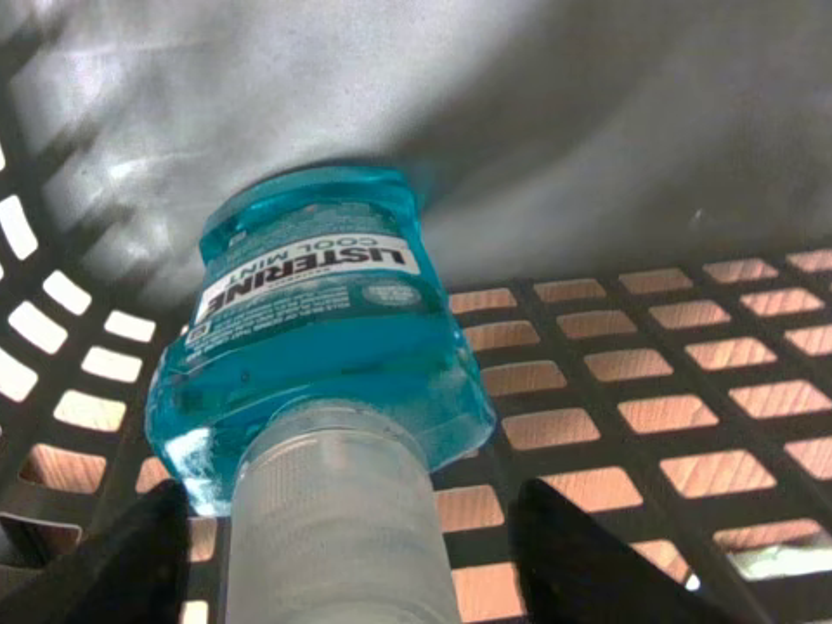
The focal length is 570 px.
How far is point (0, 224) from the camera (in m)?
0.183
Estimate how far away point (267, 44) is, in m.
0.192
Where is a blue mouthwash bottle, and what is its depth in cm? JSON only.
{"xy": [319, 399], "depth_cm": 10.6}
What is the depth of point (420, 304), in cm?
12.3
